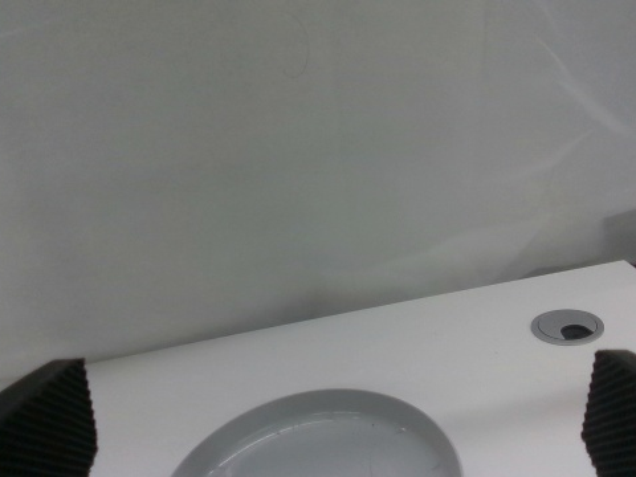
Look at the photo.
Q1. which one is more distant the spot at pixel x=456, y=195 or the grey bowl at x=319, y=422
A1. Farther: the spot at pixel x=456, y=195

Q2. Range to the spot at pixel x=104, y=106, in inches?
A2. 21.2 inches or so.

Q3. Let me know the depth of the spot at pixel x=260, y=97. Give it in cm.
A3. Its depth is about 55.5 centimetres.

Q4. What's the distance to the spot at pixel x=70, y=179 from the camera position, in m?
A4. I'd say 0.554 metres.

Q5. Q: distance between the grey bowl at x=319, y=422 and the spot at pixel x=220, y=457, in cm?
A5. I get 7.5 centimetres.

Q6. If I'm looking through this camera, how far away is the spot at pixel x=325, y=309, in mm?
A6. About 639 millimetres.

